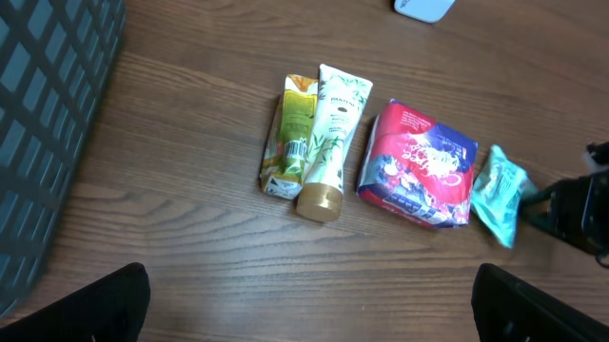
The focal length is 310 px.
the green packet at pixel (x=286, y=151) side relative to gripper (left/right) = left
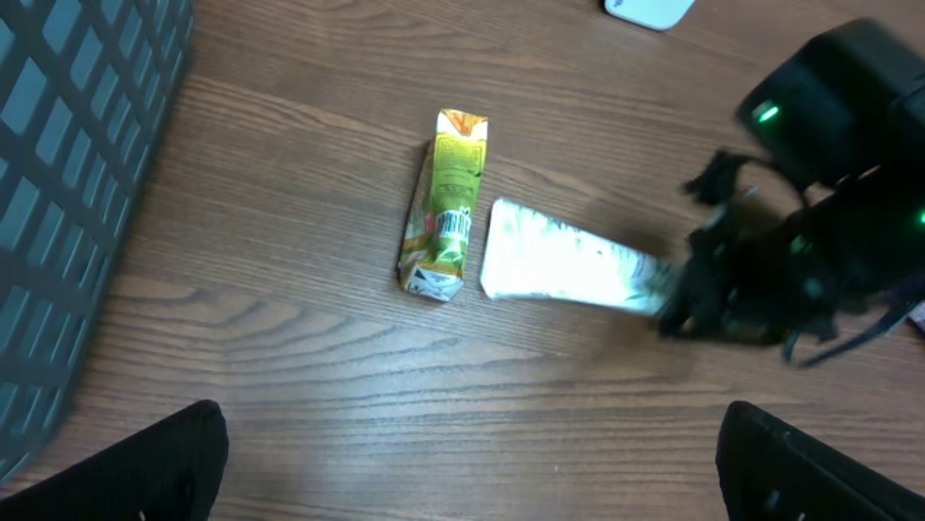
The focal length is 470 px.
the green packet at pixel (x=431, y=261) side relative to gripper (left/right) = left
